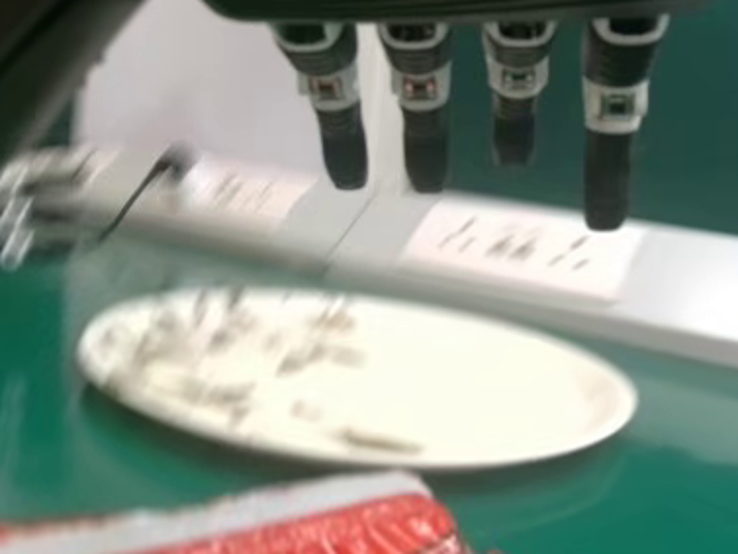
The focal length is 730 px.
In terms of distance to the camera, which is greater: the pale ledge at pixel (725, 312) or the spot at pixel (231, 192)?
The spot at pixel (231, 192) is further away.
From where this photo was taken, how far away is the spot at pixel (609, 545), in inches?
About 9.6 inches.
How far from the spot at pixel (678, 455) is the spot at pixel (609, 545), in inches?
Just about 4.3 inches.
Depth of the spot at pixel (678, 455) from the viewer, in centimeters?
The spot at pixel (678, 455) sits about 33.3 centimeters away.
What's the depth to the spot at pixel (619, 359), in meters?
I'd say 0.514 meters.
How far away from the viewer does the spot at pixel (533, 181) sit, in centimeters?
The spot at pixel (533, 181) sits about 68.6 centimeters away.
